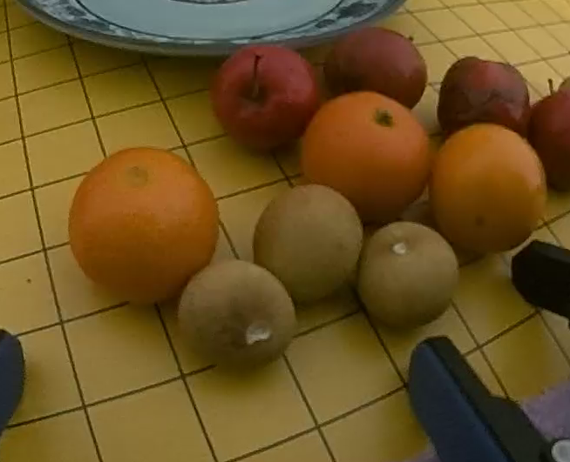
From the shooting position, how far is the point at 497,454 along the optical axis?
0.075 metres

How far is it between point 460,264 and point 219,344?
0.074 meters

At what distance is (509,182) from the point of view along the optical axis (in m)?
0.127

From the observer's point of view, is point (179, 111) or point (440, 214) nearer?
point (440, 214)

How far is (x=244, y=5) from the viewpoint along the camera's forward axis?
0.196m

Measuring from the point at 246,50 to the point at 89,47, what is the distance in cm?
7.4

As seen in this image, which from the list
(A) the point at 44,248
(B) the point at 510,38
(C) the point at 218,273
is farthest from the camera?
(B) the point at 510,38

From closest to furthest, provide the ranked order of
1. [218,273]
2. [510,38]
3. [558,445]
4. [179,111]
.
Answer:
[558,445]
[218,273]
[179,111]
[510,38]

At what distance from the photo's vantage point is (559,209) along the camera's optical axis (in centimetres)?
16.1

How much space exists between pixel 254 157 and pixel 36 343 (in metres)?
0.081

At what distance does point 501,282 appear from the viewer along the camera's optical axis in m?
0.142

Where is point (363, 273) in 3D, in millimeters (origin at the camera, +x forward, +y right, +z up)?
(123, 18, -10)

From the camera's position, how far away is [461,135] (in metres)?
0.133

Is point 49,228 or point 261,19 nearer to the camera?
point 49,228

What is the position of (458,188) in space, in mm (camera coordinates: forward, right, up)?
(128, 43, 10)

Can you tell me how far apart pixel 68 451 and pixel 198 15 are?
0.158 m

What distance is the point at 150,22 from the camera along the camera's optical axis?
183 mm

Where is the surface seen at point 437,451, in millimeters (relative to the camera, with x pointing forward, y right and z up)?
(98, 32, -44)

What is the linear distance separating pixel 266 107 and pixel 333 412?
0.262 feet

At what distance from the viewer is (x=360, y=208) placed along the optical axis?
0.134 m

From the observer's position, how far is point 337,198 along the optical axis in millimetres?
126

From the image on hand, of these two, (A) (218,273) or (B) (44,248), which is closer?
(A) (218,273)

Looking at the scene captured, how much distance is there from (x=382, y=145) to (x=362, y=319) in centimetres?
4.3
